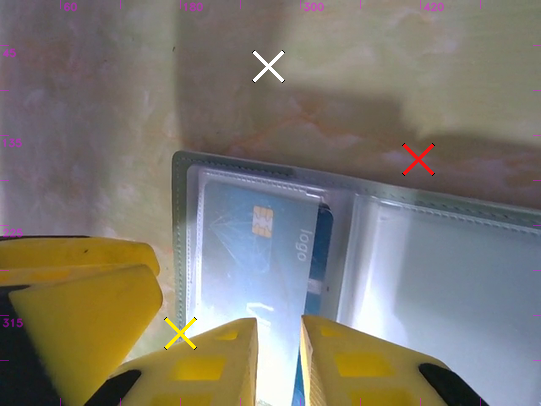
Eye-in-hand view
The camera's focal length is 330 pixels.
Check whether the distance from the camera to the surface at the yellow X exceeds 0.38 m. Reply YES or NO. NO
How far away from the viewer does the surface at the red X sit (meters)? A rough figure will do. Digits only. 0.10
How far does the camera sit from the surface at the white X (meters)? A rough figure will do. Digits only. 0.12
